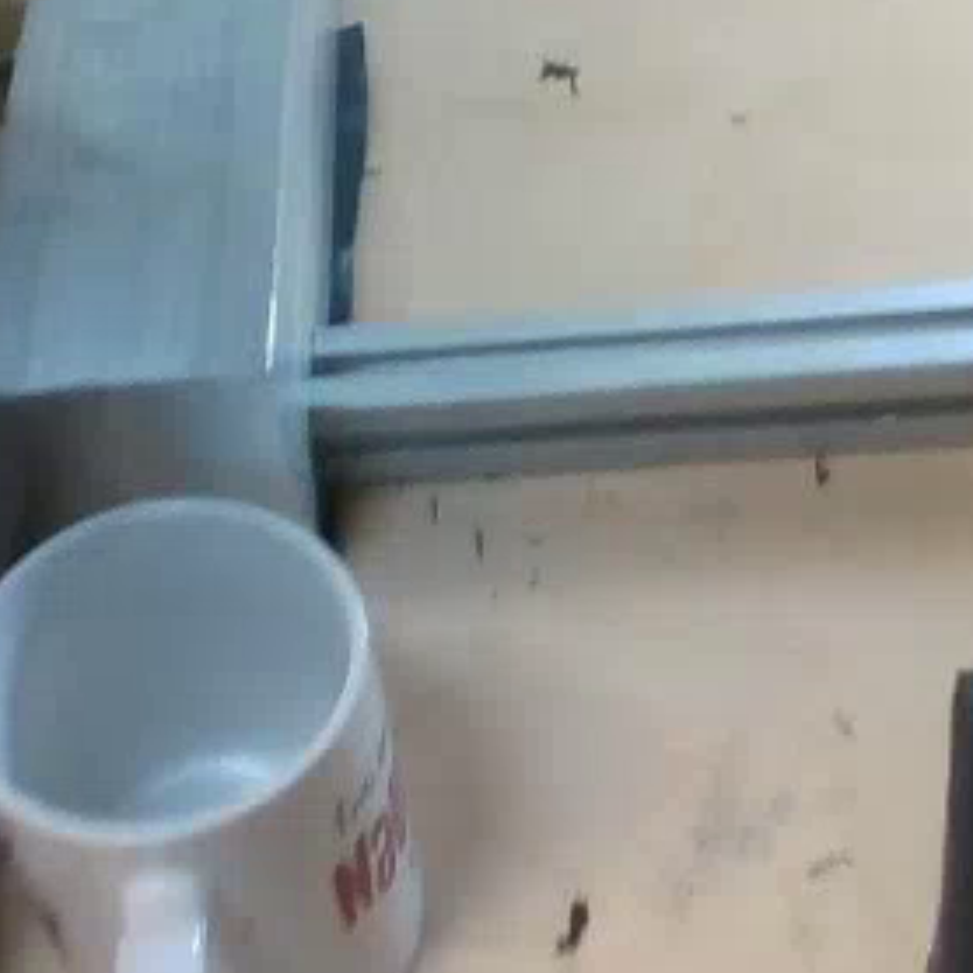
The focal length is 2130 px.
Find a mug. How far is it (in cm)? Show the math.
Pixel: (292, 883)
Endpoints: (42, 912), (393, 755)
Span in the image = √((393 − 42)² + (912 − 755)²) = 385 px
True span ≈ 7.4 cm
Distance from the camera = focal length × true span ÷ span in the image = 2130 × 7.4 ÷ 385 = 40.9 cm
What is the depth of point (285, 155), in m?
0.537
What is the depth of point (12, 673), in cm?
42.5
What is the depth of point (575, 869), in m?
0.464
